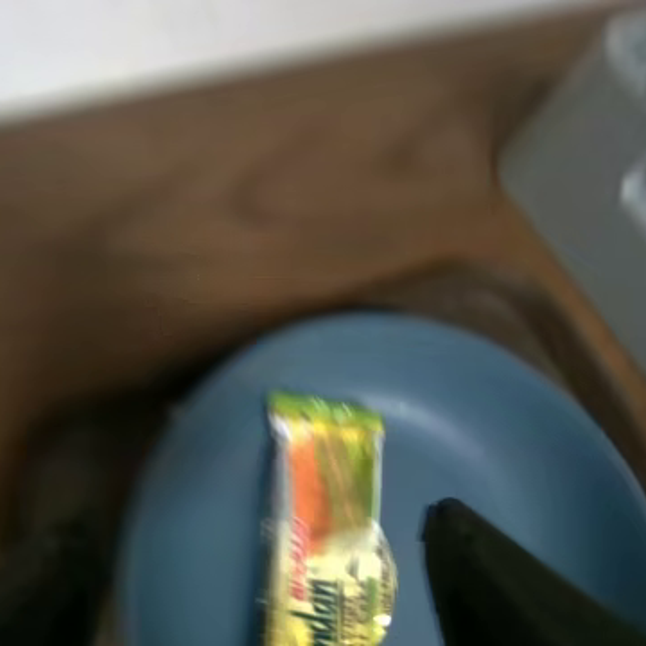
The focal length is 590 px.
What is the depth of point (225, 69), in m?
0.38
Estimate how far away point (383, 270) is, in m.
0.33
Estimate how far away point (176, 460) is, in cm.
22.4
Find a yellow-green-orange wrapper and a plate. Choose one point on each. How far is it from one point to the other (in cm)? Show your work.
Yellow-green-orange wrapper: at (322, 521), depth ~ 24.6 cm
Plate: at (508, 447), depth ~ 26.4 cm
Difference across the image ~ 9.1 cm
Depth difference = 26.4 - 24.6 = 1.8 cm
Distance = sqrt(difference across the image**2 + depth difference**2) = sqrt(9.1**2 + 1.8**2) = 9.3 cm
